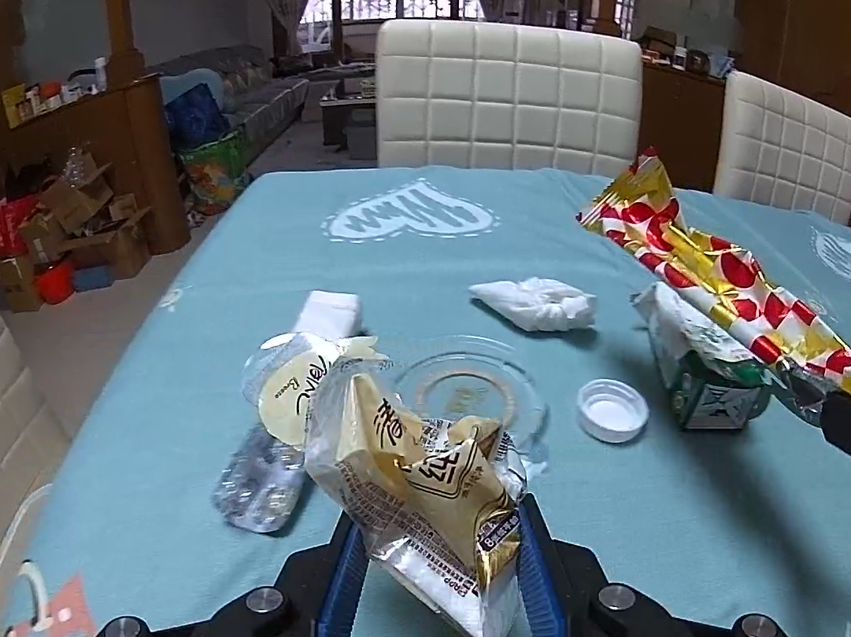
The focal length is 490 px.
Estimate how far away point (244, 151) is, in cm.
232.9
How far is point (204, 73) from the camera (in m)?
2.06
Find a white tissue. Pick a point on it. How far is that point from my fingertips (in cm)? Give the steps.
Where the fingertips would meet: pixel (439, 512), depth ≈ 13.1 cm
White tissue: pixel (538, 303), depth ≈ 30.3 cm
Ahead = object depth - fingertip depth = 30.3 - 13.1 = 17.2 cm
Right of the fingertips ≈ 6.3 cm
Down from the fingertips ≈ -8.7 cm
Total distance = sqrt(ahead^2 + right^2 + down^2) = sqrt(17.2^2 + 6.3^2 + (-8.7)^2) = 20.3 cm
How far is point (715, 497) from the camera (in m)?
0.22
